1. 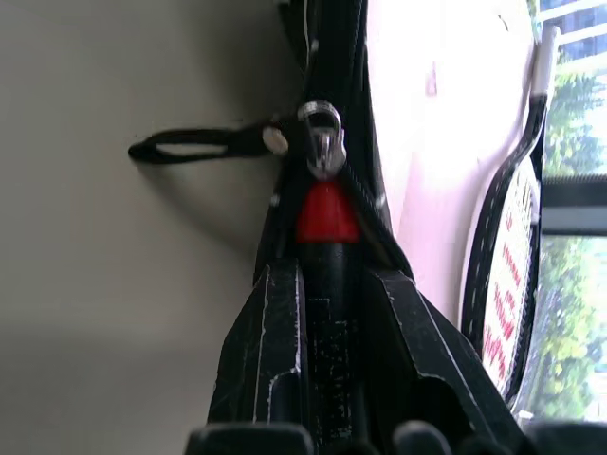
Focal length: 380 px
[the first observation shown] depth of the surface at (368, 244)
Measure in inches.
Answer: 4 inches
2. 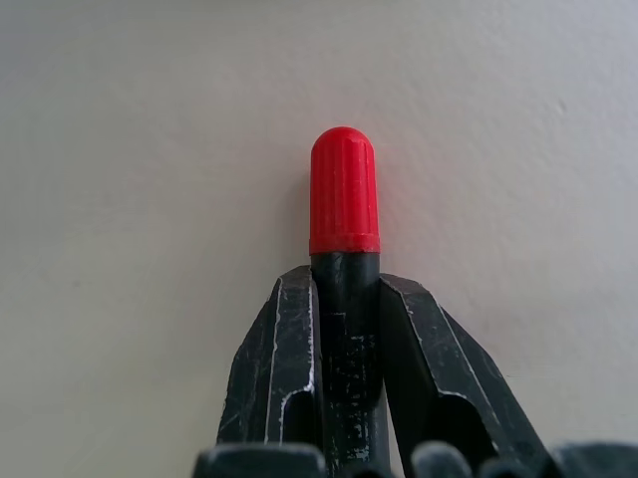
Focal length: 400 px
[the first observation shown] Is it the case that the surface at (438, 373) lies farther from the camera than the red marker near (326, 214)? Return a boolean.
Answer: false
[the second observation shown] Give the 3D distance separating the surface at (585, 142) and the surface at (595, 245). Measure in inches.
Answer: 1 inch
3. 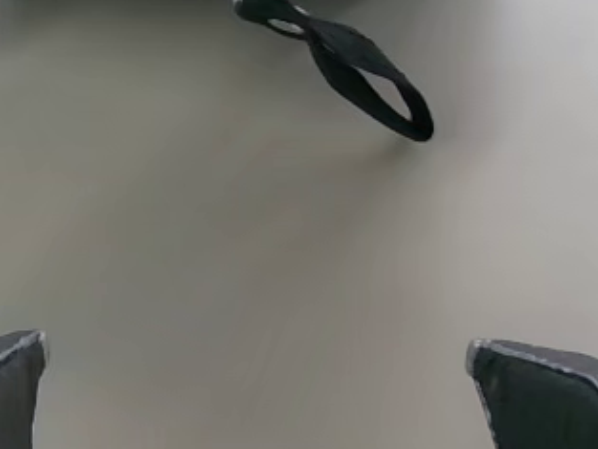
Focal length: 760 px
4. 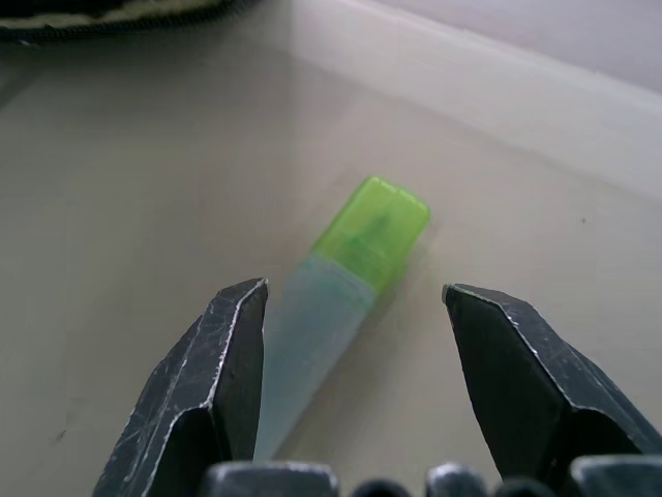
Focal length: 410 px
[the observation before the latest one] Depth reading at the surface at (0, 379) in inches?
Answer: 3 inches
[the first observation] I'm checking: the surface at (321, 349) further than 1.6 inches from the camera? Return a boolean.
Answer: true
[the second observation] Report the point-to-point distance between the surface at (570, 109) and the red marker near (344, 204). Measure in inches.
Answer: 3 inches
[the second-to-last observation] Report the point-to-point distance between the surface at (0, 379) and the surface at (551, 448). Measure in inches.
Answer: 2 inches
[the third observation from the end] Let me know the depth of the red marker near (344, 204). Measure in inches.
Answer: 4 inches
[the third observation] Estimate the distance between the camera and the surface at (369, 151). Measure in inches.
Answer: 7 inches
